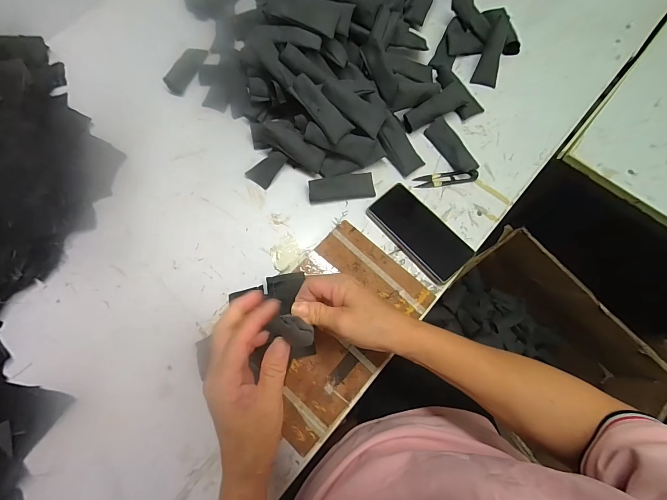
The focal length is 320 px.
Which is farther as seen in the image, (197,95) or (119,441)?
(197,95)

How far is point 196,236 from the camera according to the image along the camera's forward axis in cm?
50.2

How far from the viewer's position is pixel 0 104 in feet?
1.686

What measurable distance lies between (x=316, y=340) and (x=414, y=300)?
14.7 cm

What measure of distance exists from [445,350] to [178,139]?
1.735 ft

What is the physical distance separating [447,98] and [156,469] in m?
0.681

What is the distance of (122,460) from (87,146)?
0.482 m

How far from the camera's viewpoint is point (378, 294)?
459mm

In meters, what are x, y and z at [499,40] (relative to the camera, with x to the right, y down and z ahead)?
(0.278, -0.351, 0.541)

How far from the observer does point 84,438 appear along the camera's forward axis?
426mm

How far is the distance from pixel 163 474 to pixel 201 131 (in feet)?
1.676

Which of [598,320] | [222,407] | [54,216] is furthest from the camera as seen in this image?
[598,320]

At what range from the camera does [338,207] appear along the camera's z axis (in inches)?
20.09

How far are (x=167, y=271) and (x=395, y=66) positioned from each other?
493 mm

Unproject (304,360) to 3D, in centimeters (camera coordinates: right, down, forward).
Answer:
(-3.9, 14.9, 43.6)

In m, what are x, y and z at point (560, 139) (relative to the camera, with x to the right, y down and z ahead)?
(0.376, -0.183, 0.537)

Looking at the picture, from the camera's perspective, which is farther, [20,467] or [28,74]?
[28,74]

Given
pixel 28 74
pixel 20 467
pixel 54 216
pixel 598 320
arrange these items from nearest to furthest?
pixel 20 467 → pixel 54 216 → pixel 28 74 → pixel 598 320

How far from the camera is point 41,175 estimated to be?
495mm

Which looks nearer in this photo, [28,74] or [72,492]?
[72,492]

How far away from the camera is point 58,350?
1.487ft

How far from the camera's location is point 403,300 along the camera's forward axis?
45.5 cm

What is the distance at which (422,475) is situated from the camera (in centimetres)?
30.2
